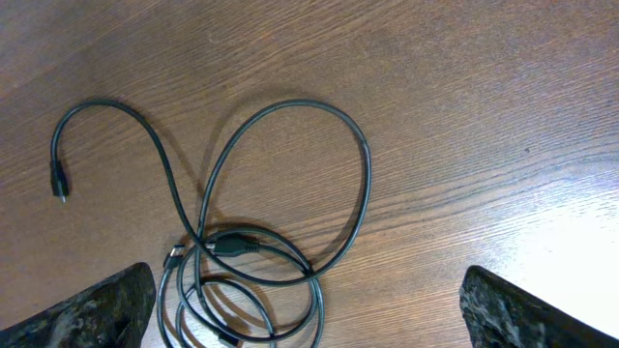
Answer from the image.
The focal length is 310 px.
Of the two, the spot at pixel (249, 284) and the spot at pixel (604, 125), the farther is the spot at pixel (249, 284).
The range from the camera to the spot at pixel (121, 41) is 31.0 cm.
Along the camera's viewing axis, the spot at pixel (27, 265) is 38.3 cm out.
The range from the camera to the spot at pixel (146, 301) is 9.2 cm.
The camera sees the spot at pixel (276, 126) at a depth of 29.1 cm.
